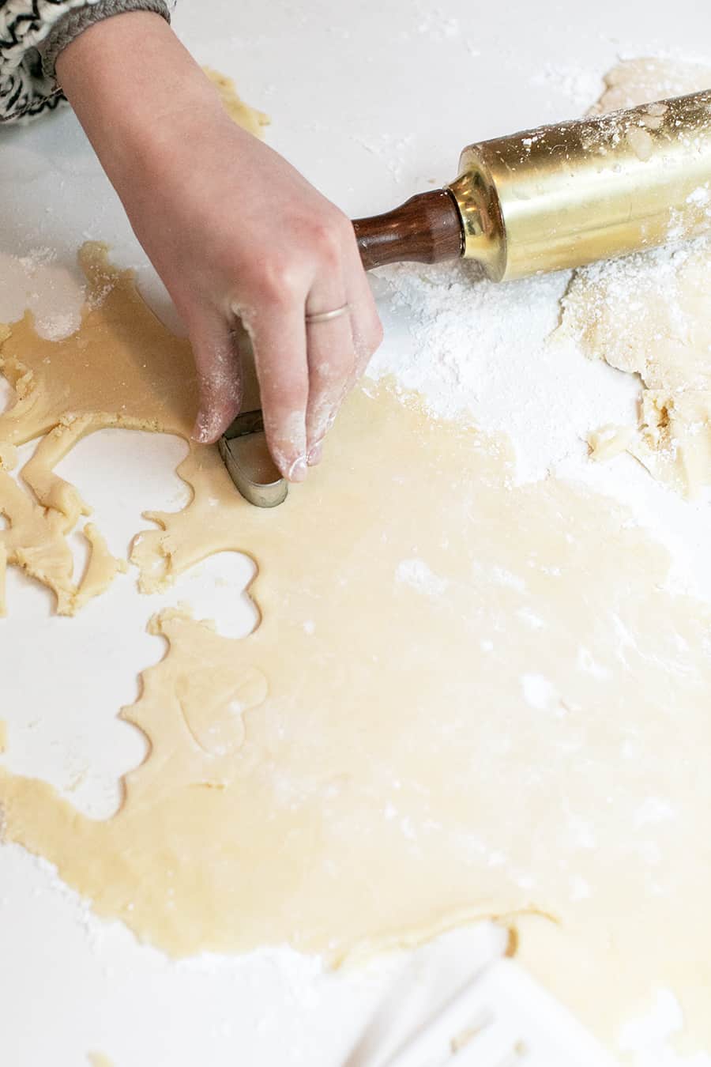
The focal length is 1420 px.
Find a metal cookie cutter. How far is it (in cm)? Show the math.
Position in the image: (252, 461)
Edge pixels: (235, 418), (270, 507)
Apparent size = √((270 - 235)² + (507 - 418)²) = 96 px
Actual size ≈ 3.6 cm
Depth = focal length · actual size / apparent size = 1420 · 3.6 / 96 = 53.2 cm
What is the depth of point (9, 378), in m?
0.56
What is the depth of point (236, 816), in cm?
48.0
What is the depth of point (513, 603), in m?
0.53
